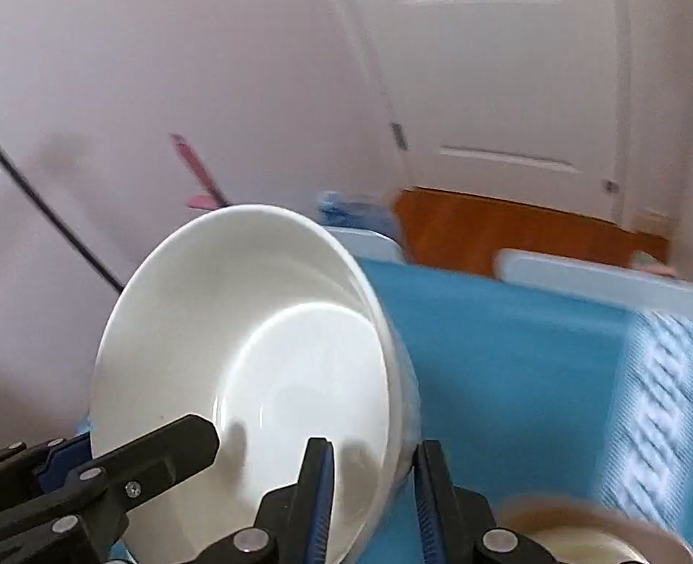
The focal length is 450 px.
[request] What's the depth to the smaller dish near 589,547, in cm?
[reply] 21.6 centimetres.
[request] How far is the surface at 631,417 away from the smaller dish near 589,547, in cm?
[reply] 11.4 centimetres.
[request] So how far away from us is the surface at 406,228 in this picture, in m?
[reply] 1.652 metres.
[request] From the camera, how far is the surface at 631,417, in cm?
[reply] 28.5 centimetres.
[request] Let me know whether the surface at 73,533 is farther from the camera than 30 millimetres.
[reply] Yes.
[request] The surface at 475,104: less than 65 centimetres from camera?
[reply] No.
